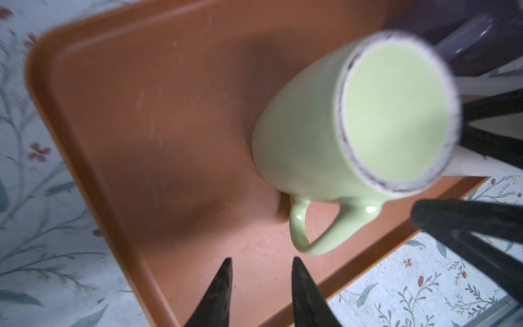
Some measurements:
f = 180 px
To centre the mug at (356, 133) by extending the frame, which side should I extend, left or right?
Right.

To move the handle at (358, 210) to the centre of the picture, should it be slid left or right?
Left.

